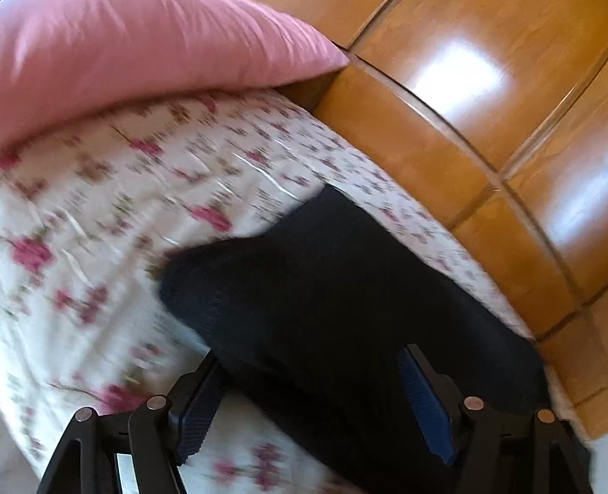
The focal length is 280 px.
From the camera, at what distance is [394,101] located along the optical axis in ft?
1.47

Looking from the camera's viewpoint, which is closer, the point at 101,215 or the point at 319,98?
the point at 101,215

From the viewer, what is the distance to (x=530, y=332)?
0.46 metres

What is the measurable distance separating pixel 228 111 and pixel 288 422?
1.050ft

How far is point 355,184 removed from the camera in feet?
1.13

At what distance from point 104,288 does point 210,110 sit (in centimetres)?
23.9

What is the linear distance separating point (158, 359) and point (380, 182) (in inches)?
15.22

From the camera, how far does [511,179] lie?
395mm

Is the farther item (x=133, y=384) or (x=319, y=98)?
(x=319, y=98)

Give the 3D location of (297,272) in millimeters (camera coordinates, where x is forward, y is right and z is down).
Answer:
(163, -4, 15)

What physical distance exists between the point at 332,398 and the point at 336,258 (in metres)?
0.10

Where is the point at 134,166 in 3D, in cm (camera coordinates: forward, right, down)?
(15.5, -11.5, -5.6)

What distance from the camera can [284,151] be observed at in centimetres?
30.0

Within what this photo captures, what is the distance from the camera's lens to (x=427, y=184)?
0.48 m

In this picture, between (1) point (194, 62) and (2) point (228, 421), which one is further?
(1) point (194, 62)

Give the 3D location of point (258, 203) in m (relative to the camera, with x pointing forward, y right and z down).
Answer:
(0.205, -0.035, -0.033)

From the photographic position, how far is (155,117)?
0.659ft

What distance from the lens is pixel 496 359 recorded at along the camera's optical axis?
199 mm

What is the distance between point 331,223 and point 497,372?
0.690ft

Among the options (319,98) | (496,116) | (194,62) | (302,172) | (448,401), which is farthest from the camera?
(319,98)

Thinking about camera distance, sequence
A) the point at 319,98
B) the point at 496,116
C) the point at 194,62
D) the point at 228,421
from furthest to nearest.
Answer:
the point at 319,98
the point at 496,116
the point at 194,62
the point at 228,421

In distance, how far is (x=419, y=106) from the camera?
1.412ft

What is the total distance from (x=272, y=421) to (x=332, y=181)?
26.3 cm
